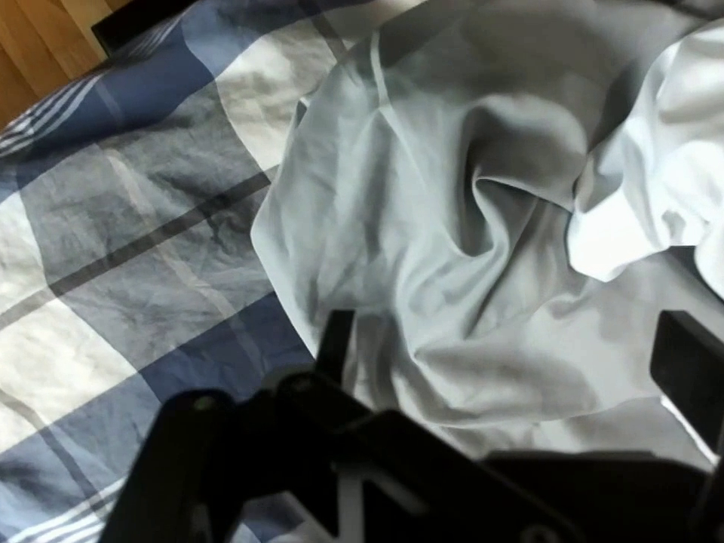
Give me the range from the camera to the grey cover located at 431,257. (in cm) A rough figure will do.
About 32 cm
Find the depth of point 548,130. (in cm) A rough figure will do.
About 29 cm
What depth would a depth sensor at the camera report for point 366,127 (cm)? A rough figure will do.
About 29 cm
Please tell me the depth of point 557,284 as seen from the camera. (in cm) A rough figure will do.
About 33 cm
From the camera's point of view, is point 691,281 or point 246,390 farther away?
Point 246,390
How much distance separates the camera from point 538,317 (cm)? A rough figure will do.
About 35 cm
